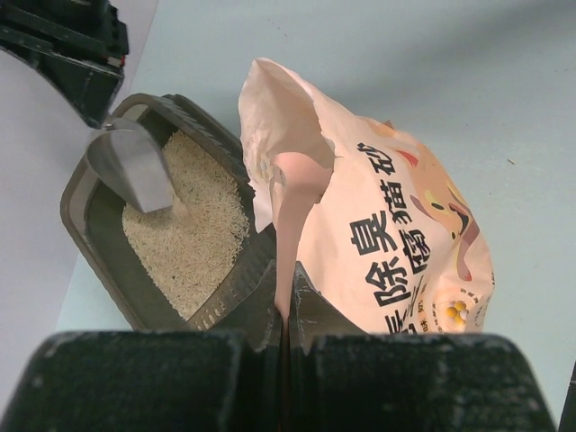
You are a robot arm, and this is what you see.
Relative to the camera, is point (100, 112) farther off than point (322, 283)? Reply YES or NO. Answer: YES
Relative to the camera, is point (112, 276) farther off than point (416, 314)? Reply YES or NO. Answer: YES
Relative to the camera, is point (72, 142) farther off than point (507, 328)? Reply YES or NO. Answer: YES
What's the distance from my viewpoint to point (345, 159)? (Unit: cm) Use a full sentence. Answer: Measured from the camera, point (345, 159) is 19.5 cm away.
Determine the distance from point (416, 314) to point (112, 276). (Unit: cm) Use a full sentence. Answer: The vector from point (416, 314) to point (112, 276) has a length of 40.8 cm.
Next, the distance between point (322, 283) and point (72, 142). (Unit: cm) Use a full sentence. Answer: The distance separating point (322, 283) and point (72, 142) is roughly 57.5 cm.
